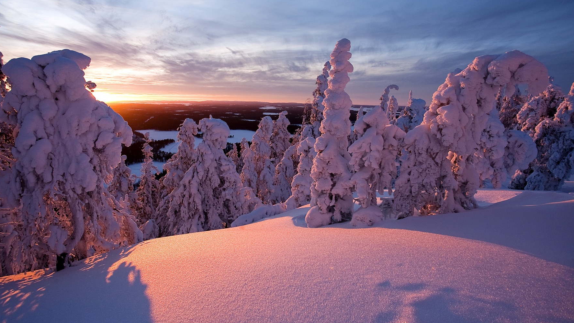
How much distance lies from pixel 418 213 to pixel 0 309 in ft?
37.7

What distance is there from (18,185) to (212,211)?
35.0 ft

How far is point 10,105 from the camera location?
659 cm

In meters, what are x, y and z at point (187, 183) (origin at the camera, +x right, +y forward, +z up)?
(-6.59, 16.25, -1.46)

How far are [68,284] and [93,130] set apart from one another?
4062mm

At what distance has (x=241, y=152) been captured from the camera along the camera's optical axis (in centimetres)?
2966

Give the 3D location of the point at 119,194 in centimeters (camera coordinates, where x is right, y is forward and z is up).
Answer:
(-1376, 2020, -269)

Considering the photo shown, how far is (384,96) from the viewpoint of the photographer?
2988 centimetres

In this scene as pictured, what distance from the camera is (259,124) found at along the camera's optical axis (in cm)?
2735

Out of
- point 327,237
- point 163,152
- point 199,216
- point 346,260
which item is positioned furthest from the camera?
point 163,152

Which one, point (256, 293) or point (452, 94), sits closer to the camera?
point (256, 293)

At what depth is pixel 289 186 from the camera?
2936 centimetres

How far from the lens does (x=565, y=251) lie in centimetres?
432

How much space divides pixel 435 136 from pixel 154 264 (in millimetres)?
9210

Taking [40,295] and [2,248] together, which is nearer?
[40,295]

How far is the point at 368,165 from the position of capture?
9.43 m

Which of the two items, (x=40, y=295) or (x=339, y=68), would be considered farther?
(x=339, y=68)

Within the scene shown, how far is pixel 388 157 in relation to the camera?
9598mm

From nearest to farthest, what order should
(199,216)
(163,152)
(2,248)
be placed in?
(2,248) < (199,216) < (163,152)

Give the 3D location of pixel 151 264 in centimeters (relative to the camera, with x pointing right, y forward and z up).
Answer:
(-315, 576, -240)

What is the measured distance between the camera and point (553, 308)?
2.90 metres

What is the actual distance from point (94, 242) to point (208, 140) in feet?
31.0

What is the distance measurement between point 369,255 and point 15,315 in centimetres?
655
